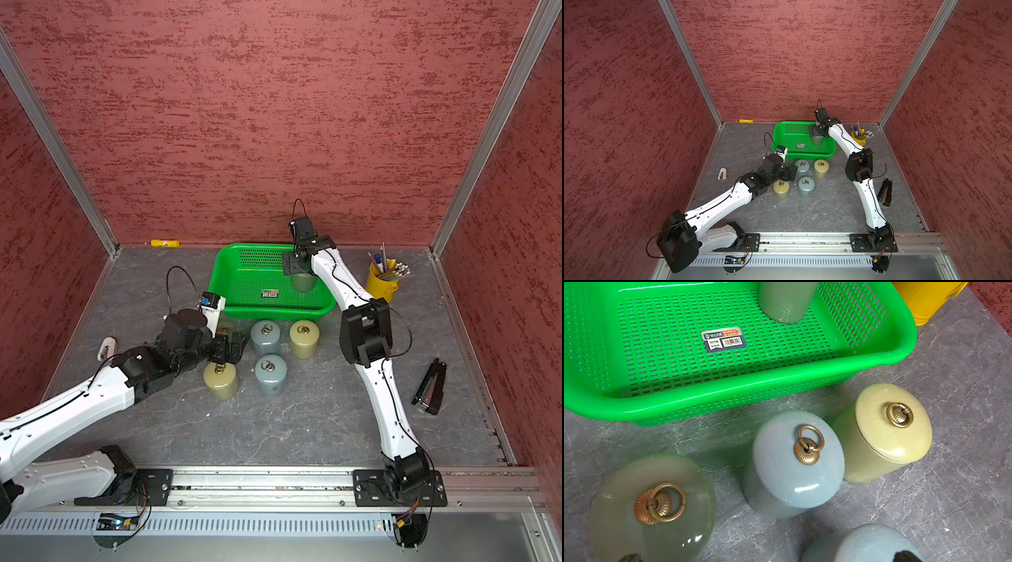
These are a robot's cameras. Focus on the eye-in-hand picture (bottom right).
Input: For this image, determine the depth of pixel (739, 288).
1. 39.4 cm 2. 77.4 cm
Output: 1
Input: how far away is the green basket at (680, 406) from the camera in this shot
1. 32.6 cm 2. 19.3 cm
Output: 2
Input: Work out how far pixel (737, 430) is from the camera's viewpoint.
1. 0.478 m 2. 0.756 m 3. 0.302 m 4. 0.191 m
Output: 3
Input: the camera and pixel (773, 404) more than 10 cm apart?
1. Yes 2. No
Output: 1
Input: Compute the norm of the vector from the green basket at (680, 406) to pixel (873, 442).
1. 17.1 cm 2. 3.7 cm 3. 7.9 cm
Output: 1
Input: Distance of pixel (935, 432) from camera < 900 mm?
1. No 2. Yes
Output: 2
